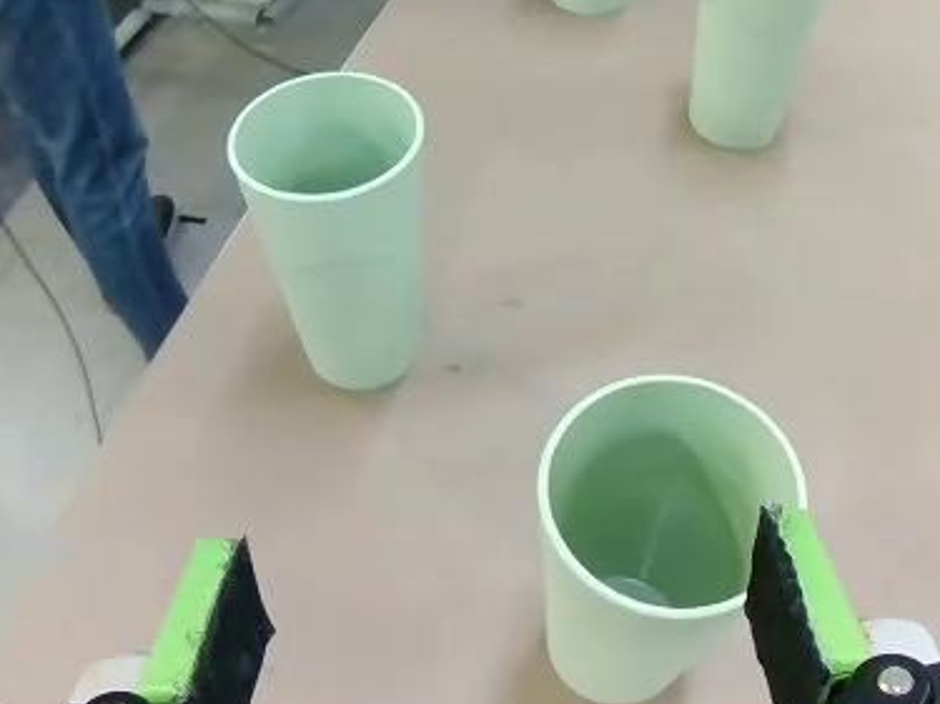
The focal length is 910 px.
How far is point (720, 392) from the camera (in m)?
0.300
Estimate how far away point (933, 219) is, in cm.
56.4
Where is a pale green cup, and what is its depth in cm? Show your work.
Position in the image: (327, 146)
Edges: (259, 231), (422, 231)
Size in pixels = 422 - 259 = 163 px
Real size ≈ 7.6 cm
Distance from the camera = focal length · real size / size in pixels = 910 · 7.6 / 163 = 42.4 cm
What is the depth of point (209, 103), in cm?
217.2
